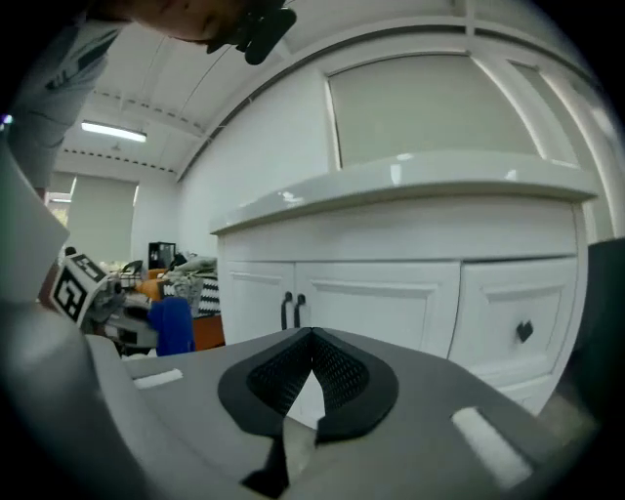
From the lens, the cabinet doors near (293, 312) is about 11.8 in away.
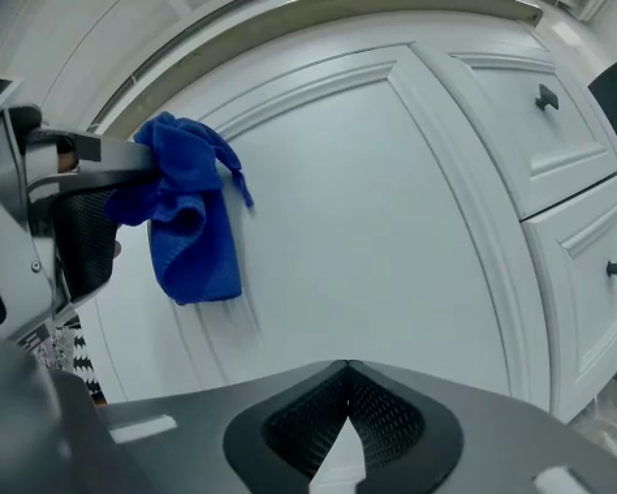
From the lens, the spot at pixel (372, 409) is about 2.7 in away.
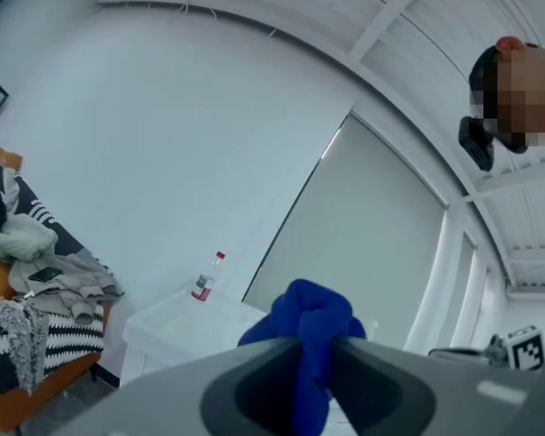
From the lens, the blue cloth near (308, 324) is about 3.5 in away.
